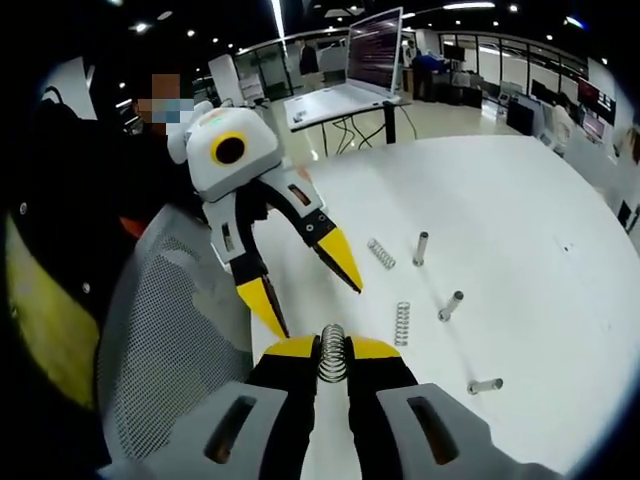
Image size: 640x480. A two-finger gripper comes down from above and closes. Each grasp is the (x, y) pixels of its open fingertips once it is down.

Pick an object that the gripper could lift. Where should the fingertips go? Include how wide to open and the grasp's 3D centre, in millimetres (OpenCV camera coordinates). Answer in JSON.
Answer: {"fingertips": [[416, 237], [423, 265]], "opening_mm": 47, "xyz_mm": [120, 8, 260]}

